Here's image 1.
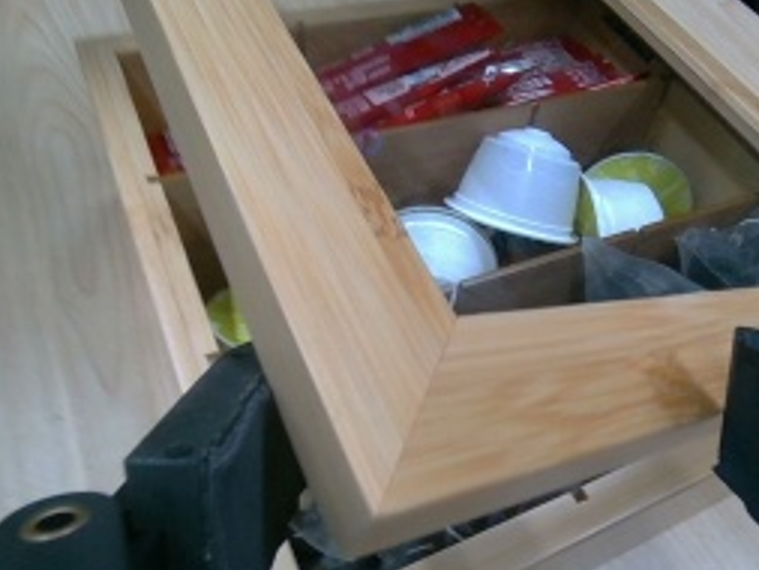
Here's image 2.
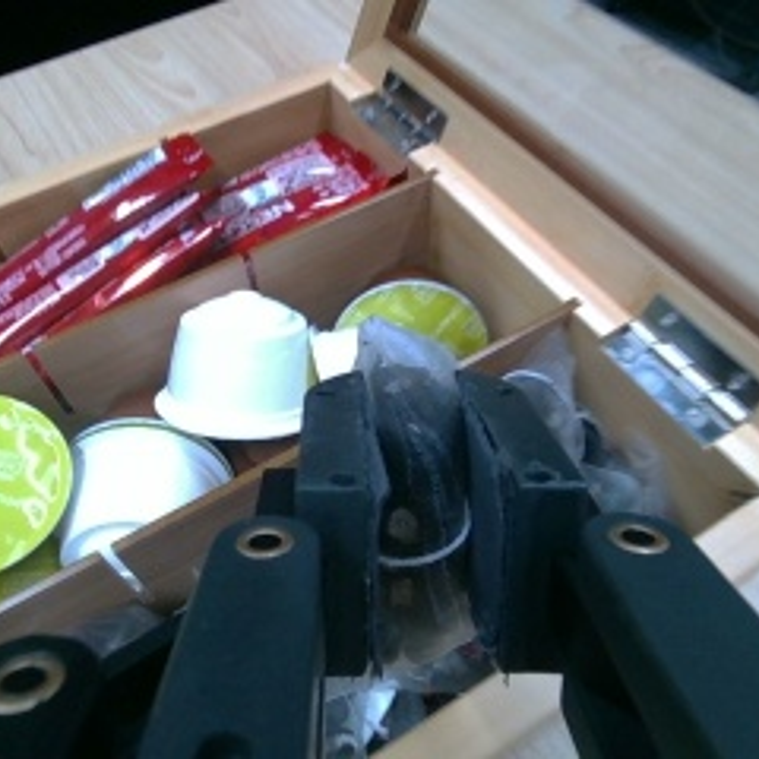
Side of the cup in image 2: left.
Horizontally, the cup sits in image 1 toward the right.
